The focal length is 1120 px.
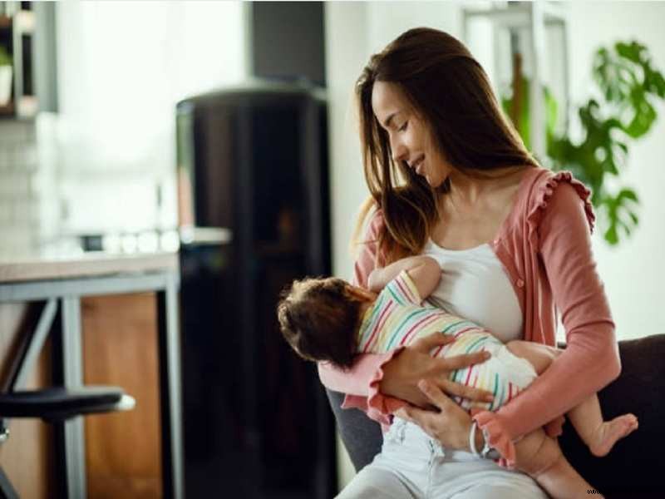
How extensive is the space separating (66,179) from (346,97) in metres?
3.08

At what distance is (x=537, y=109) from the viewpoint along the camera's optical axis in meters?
4.53

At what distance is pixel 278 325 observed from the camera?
151 inches

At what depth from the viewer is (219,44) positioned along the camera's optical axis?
6410mm

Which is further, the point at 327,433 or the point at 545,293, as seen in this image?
the point at 327,433

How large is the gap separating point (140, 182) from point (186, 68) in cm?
72

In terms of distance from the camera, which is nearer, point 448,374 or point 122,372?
point 448,374

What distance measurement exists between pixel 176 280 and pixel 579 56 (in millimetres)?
2756

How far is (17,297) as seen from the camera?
3.34m

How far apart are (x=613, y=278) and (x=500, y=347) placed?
161 inches

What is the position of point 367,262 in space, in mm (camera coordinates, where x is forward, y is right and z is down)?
(2158, 68, 25)

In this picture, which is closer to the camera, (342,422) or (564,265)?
(564,265)

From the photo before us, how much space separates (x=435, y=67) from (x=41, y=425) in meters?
2.26

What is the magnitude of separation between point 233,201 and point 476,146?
1971 mm

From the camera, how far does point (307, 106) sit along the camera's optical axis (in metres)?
3.84

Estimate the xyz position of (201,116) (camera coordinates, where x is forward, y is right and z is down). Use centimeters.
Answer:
(389, -46, -46)

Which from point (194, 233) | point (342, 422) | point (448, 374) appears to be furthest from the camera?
point (194, 233)

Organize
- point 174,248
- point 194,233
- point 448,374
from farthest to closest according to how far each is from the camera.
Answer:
point 174,248 > point 194,233 > point 448,374

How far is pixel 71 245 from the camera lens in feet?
21.1

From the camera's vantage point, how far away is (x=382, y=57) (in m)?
2.00

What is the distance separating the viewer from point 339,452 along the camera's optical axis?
158 inches

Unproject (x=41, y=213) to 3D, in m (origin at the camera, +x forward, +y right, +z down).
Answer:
(6.35, -1.66, -0.21)

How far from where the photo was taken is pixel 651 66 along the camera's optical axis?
5246 mm
